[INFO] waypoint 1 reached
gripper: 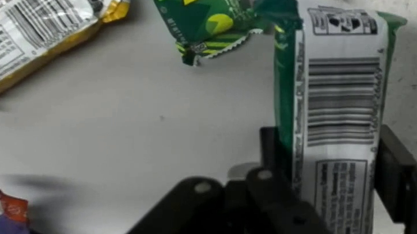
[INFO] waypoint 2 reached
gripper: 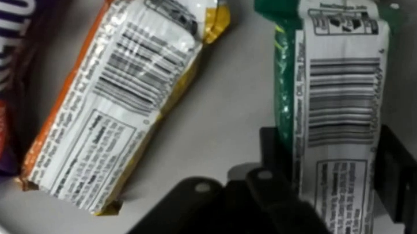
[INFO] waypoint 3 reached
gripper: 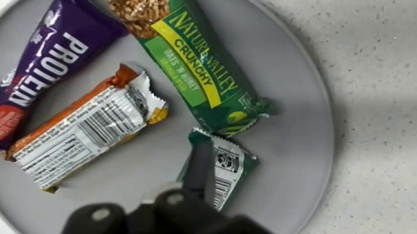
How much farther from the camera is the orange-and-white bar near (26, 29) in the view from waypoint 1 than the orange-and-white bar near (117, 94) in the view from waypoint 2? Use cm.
5.7 cm
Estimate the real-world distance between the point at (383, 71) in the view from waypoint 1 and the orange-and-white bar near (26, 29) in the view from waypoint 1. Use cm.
17.3 cm
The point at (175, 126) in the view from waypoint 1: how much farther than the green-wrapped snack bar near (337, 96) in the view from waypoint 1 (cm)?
12.4 cm
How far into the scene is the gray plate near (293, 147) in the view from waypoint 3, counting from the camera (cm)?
31.1 cm
